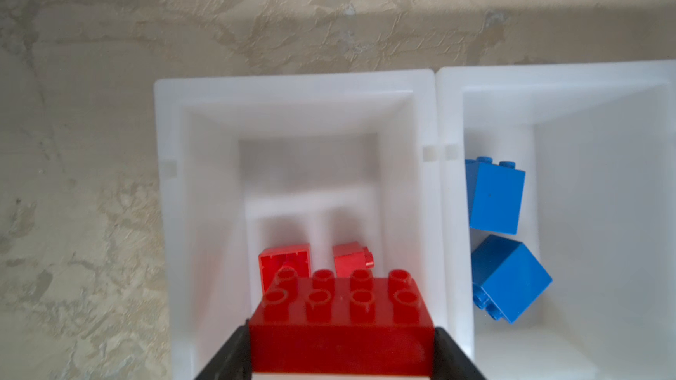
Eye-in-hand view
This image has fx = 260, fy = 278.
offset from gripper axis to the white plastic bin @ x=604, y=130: 0.152 m to the right, 0.051 m up
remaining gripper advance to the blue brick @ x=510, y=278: 0.062 m
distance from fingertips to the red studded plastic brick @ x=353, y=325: 0.014 m
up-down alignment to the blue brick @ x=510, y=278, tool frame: 0.030 m down
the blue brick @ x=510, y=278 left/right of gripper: right
